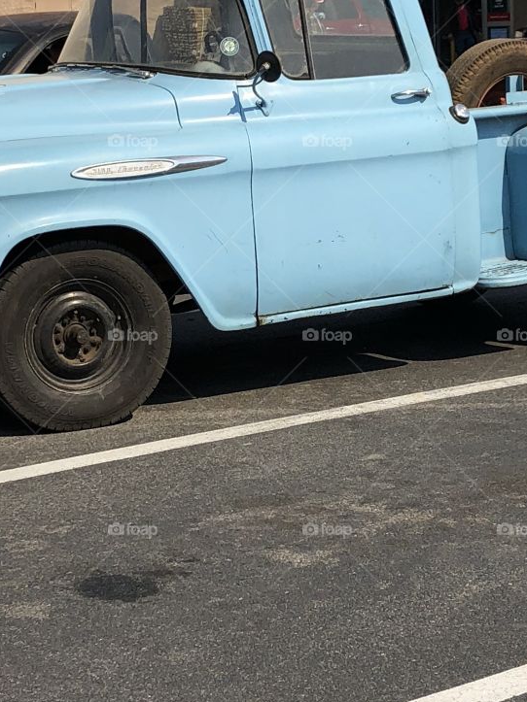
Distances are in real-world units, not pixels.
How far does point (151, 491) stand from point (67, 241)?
1.36 metres

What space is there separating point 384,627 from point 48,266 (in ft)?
8.95

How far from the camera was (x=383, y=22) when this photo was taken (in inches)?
294

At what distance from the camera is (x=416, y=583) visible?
4.95m

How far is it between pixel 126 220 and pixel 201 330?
2452 millimetres

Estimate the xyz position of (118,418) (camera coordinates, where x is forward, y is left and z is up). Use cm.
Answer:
(701, 67, -31)

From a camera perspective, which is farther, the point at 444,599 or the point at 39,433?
the point at 39,433

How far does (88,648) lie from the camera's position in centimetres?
455

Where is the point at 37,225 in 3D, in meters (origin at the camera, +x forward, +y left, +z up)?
(6.53, 0.98, 0.54)

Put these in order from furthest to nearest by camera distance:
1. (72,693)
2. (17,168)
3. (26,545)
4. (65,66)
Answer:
(65,66)
(17,168)
(26,545)
(72,693)

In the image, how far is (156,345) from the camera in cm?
699

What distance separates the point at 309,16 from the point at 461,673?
394cm

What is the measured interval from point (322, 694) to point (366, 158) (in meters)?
3.57

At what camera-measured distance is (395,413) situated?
7030mm

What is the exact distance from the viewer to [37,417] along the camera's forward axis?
6793 mm

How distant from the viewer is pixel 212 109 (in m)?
6.96

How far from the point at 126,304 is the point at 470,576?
249 centimetres

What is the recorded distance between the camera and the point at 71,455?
6.54 metres

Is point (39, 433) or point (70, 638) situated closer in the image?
point (70, 638)

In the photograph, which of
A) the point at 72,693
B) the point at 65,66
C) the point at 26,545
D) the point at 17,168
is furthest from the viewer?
the point at 65,66

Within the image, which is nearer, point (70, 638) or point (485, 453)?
point (70, 638)

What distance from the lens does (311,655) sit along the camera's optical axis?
14.5 ft

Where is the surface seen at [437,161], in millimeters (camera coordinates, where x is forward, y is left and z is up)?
(7383, -856, 935)
